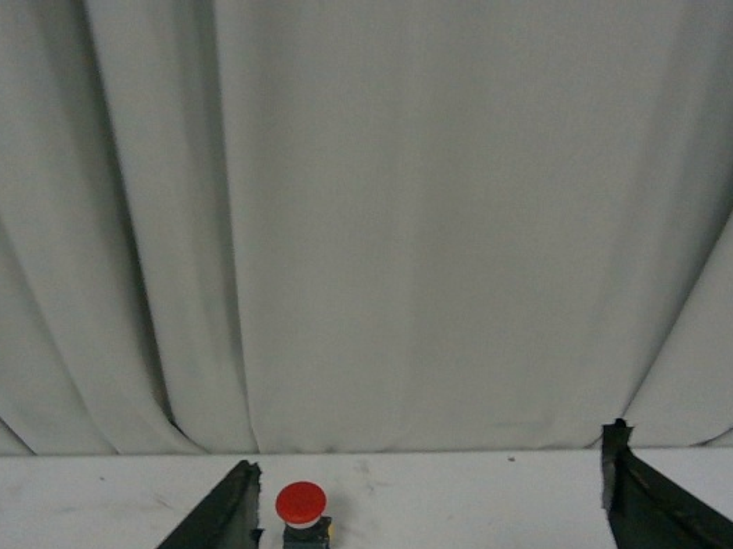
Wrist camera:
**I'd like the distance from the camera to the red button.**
about 40.6 centimetres

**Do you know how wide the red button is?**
about 3.4 centimetres

